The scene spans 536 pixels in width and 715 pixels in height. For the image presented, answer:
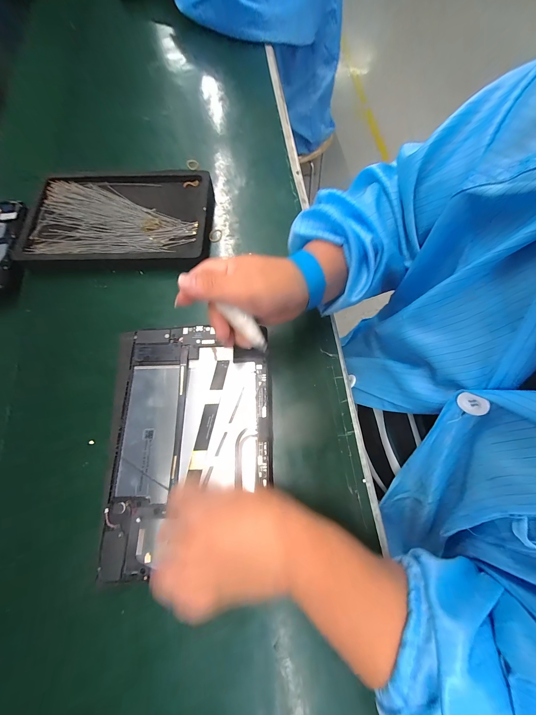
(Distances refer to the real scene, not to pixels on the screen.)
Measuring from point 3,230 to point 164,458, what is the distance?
1.316 feet

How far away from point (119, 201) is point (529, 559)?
1.839 feet

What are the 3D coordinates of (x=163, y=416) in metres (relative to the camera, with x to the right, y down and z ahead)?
(-0.107, 0.064, 0.274)

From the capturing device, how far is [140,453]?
0.855 feet

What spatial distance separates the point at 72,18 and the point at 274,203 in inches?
26.48

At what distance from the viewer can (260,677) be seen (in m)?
0.21

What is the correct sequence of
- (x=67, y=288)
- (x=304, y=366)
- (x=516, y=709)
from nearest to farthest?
(x=516, y=709), (x=304, y=366), (x=67, y=288)

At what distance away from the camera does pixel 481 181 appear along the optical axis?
6.91 inches

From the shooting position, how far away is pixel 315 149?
0.88 meters

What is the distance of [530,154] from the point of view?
0.15 m

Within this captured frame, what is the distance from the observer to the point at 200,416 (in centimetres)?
27.0

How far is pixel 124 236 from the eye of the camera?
37.6 cm

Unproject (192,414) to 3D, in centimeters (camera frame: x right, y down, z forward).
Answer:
(-7.7, 6.1, 27.1)

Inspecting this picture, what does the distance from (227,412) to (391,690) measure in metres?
0.22

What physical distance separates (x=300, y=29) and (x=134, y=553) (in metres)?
0.94

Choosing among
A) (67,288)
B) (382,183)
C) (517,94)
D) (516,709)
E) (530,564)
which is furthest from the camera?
(67,288)

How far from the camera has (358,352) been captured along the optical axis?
36.1 cm

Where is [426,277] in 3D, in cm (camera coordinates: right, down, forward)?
(14.8, -7.2, 24.5)

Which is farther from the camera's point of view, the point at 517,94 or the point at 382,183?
the point at 382,183

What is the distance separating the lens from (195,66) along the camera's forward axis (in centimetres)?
59.5

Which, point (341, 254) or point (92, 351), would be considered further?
point (92, 351)

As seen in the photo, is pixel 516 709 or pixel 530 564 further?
pixel 530 564

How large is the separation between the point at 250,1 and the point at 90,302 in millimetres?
621
